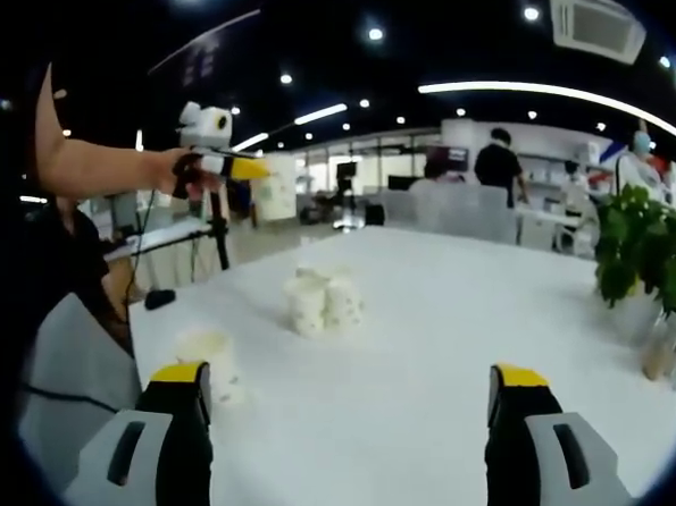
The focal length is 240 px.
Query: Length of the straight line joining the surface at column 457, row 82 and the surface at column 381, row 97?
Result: Approximately 1.73 m
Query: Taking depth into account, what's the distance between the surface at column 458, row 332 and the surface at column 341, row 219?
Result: Approximately 5.21 m
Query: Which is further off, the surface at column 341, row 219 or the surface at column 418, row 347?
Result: The surface at column 341, row 219
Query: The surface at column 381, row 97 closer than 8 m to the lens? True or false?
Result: True
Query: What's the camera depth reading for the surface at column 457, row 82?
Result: Approximately 2.44 m
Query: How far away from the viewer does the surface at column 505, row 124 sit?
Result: Approximately 3.44 m
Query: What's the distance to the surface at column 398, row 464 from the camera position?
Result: Approximately 0.15 m
